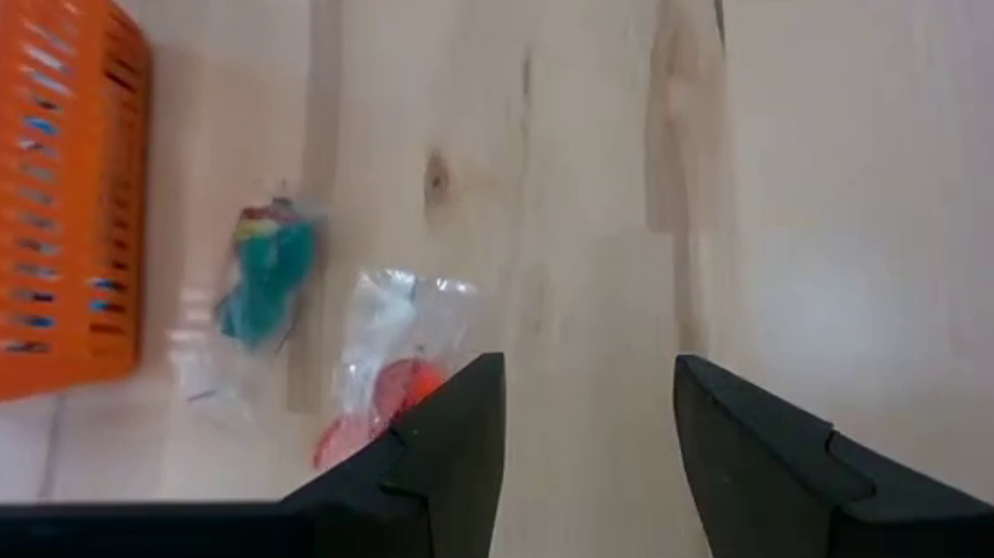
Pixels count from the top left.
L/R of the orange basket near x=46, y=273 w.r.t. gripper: left
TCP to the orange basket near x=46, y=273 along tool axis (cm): 6
